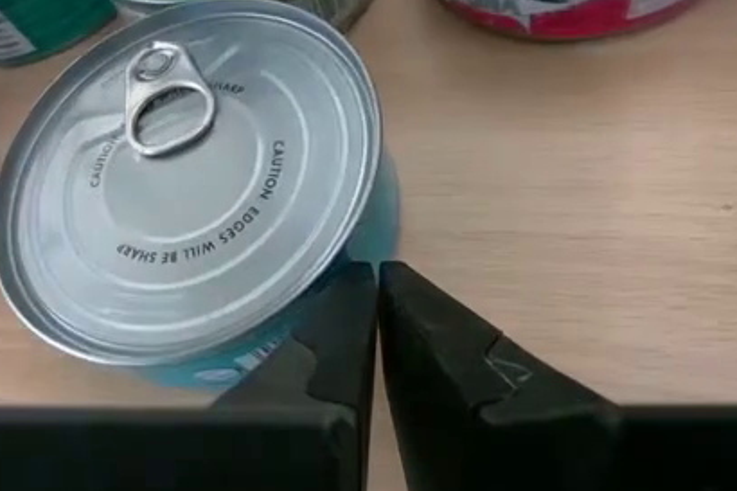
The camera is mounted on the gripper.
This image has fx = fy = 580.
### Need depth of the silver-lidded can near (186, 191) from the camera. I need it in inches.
roughly 4.5 inches

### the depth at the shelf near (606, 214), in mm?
roughly 126 millimetres

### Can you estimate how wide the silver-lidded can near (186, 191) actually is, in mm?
roughly 82 millimetres

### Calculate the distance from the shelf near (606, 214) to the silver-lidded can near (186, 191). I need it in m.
roughly 0.089 metres

